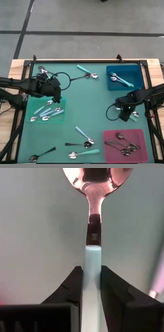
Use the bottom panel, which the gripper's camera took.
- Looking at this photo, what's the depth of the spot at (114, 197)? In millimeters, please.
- Its depth is about 101 millimeters.
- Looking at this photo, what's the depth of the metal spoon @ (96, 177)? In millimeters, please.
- Its depth is about 91 millimeters.
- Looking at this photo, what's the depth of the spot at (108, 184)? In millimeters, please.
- Its depth is about 94 millimeters.
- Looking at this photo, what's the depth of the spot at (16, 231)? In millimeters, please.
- Its depth is about 126 millimeters.
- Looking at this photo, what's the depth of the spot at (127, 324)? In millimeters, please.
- Its depth is about 62 millimeters.
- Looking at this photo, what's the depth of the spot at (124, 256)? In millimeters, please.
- Its depth is about 116 millimeters.
